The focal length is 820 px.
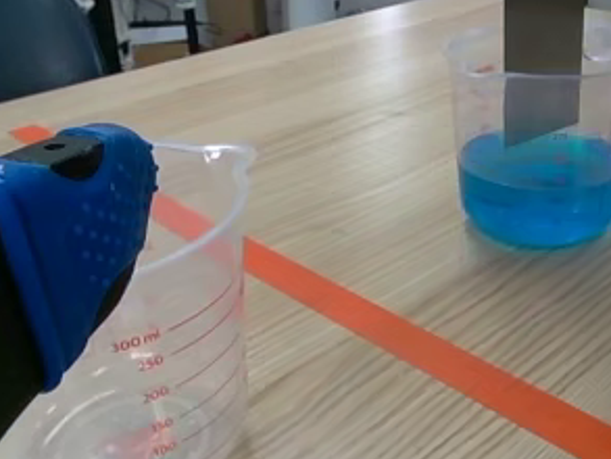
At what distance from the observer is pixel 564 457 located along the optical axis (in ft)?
0.82

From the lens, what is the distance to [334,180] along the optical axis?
45.0 centimetres

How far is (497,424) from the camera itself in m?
0.27

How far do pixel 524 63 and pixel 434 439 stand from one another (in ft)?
0.53

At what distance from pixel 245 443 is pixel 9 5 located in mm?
567

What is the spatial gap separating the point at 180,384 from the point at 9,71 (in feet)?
1.83

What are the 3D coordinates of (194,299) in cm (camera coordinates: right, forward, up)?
(-2.7, 21.4, -1.7)

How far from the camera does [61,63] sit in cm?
72.0

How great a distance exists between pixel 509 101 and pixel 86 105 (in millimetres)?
357

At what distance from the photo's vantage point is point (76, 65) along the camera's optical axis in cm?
72.3

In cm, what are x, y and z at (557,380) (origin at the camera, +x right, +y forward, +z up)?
(8.9, 28.4, -5.3)

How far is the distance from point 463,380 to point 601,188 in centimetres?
12.0

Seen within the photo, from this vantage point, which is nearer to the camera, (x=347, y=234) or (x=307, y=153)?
(x=347, y=234)

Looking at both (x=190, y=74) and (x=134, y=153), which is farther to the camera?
(x=190, y=74)

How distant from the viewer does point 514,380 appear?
0.937ft

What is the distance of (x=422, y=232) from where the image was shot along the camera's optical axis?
1.280 ft

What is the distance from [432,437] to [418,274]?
10.3 cm

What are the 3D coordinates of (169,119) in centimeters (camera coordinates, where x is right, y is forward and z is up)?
(-8.8, 55.5, 7.3)

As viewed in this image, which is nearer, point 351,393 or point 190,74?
point 351,393

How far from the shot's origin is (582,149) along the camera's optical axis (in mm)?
335

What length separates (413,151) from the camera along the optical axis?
1.578ft

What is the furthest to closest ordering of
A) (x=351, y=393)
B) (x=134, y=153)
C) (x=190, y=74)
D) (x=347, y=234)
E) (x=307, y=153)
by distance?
(x=190, y=74) > (x=307, y=153) > (x=347, y=234) > (x=351, y=393) > (x=134, y=153)

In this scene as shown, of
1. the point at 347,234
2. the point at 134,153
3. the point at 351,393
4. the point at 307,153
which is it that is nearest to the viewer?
the point at 134,153
